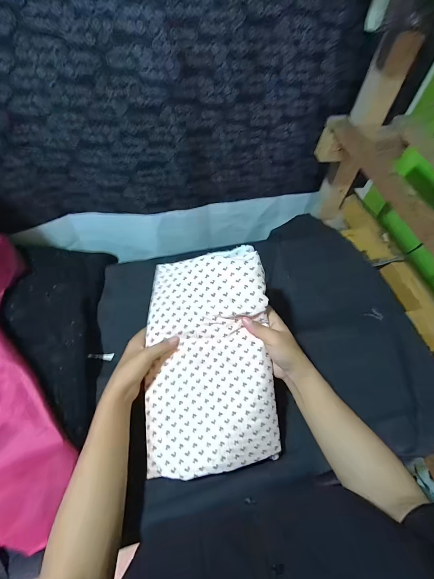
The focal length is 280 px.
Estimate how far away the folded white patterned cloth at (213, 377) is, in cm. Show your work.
Edge pixels: (195, 257), (215, 474)
Real span ≈ 32.3 cm
Apparent span = √((215 − 195)² + (474 − 257)²) = 218 px
Distance = focal length × real span / apparent span = 280 × 32.3 / 218 = 41.5 cm
